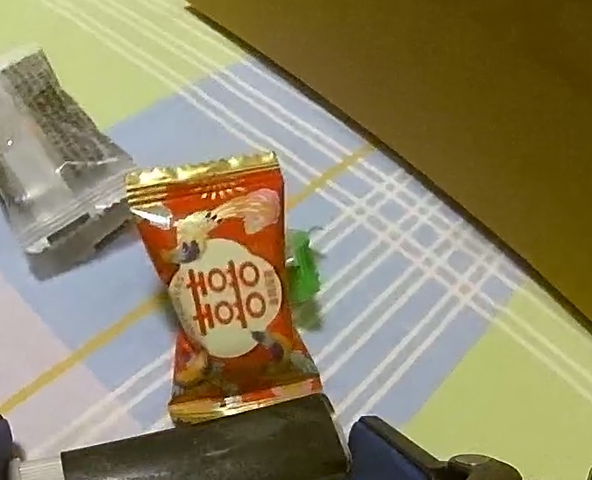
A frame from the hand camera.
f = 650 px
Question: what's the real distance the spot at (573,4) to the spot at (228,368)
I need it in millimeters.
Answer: 129 millimeters

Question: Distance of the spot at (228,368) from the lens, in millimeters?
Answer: 162 millimeters

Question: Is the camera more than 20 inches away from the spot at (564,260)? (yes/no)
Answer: no

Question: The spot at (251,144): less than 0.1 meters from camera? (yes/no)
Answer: no

